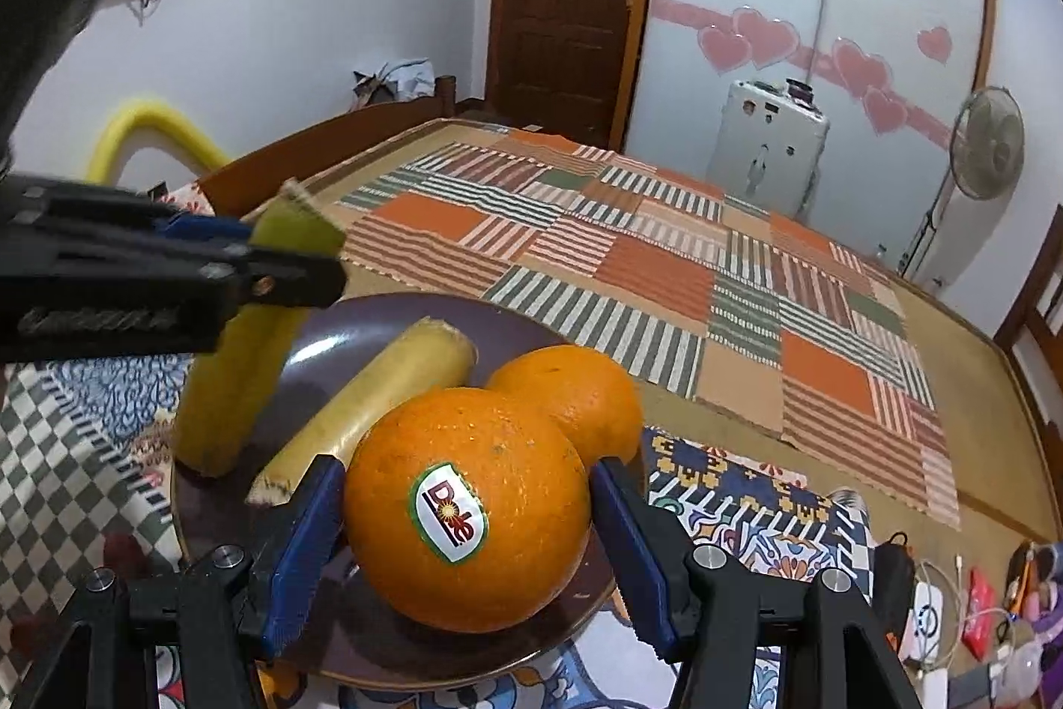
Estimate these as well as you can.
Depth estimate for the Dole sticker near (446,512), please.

approx. 3.6 inches

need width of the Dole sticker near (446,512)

approx. 0.8 inches

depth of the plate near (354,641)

approx. 4.8 inches

